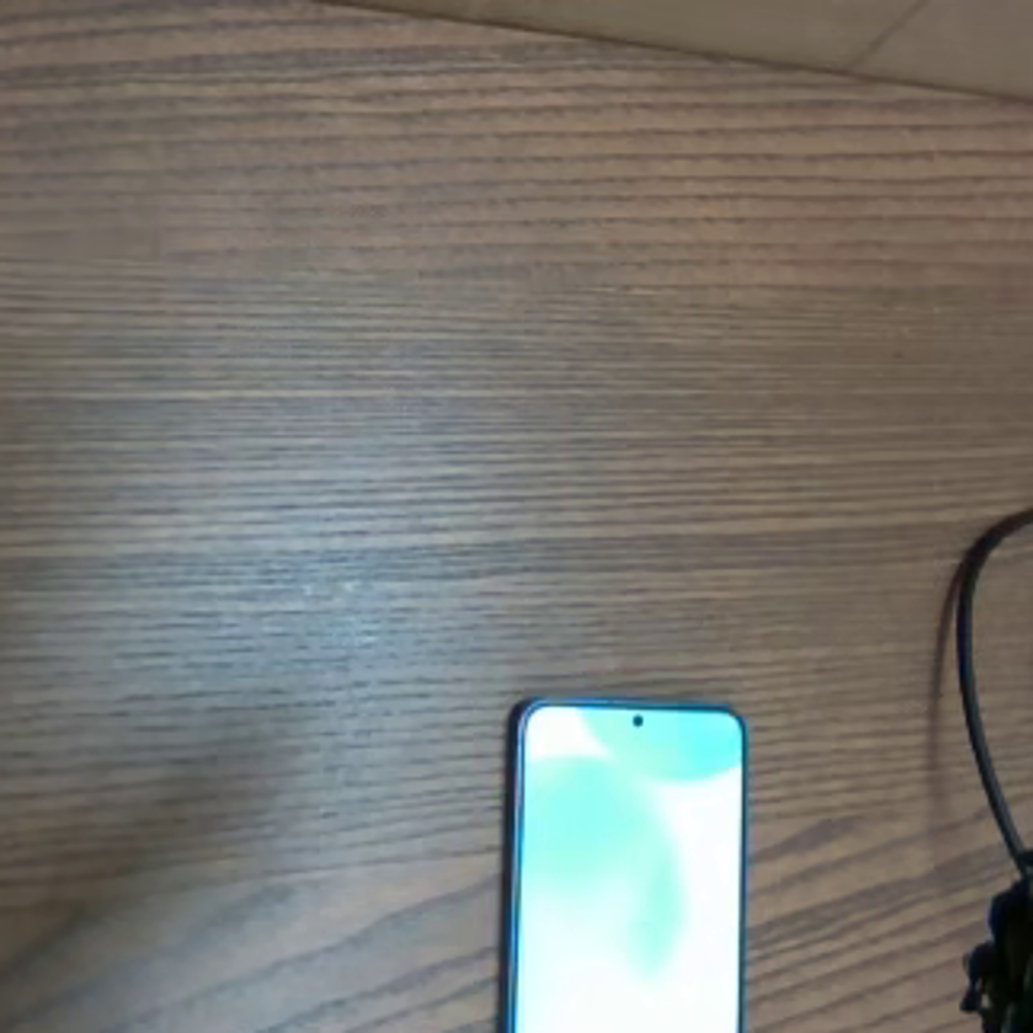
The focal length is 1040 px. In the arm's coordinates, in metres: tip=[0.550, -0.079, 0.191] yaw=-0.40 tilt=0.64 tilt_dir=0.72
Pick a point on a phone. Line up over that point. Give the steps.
Phone: pixel (631, 769)
Going straight down, the gripper lands at: (195, 775)
Offset right in the picture ≈ 0.126 m
Offset up in the picture ≈ 0.001 m
Picture right, in the arm's axes = (cos(yaw), sin(yaw)) = (cos(-0.40), sin(-0.40)) = (0.921, -0.389)
Picture up, in the arm's axes = (-sin(yaw), cos(yaw)) = (0.389, 0.921)
Move = offset right × picture right + offset up × picture up = 0.126 × (0.921, -0.389) + 0.001 × (0.389, 0.921) = (0.116, -0.048) m
New position = tip + move = (0.550, -0.079) + (0.116, -0.048) = (0.666, -0.127) m
Distance to move = √(0.116² + (-0.048)²) = 0.126 m
Lined up already (within 0.02 m)? 0.126 ≥ 0.02, so no
